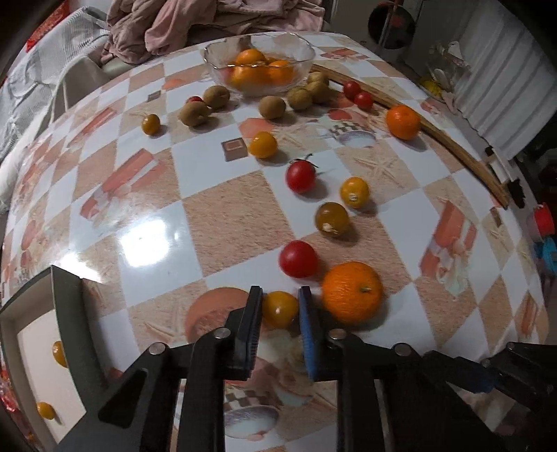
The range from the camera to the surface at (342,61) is 24.9 centimeters.
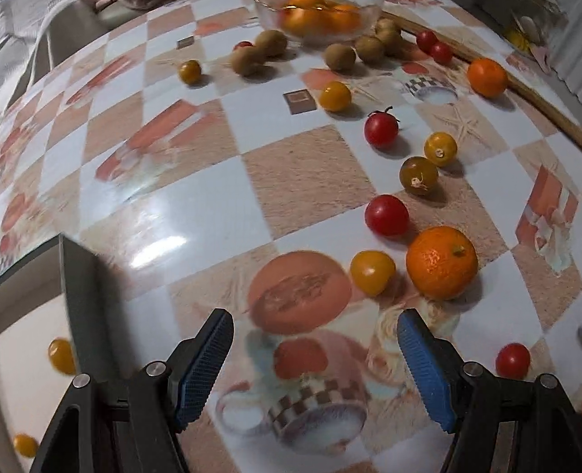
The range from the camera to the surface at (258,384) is 12.3 centimeters.
